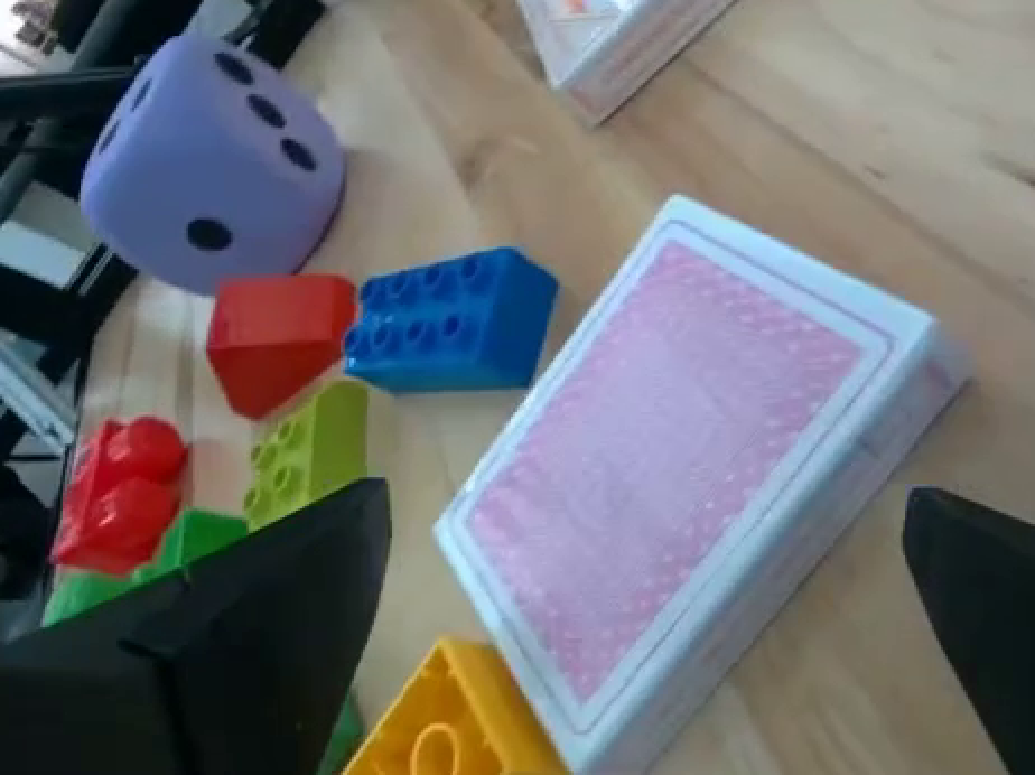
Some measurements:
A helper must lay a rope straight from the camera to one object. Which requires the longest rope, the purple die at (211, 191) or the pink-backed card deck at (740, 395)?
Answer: The purple die.
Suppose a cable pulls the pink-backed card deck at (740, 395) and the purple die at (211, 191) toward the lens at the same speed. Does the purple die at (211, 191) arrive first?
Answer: No.
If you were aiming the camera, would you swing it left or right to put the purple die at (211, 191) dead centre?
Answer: Left.
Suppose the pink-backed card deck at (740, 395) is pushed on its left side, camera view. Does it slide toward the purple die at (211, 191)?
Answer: No.
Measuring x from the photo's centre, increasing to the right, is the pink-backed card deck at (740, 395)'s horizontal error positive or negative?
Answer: Positive.
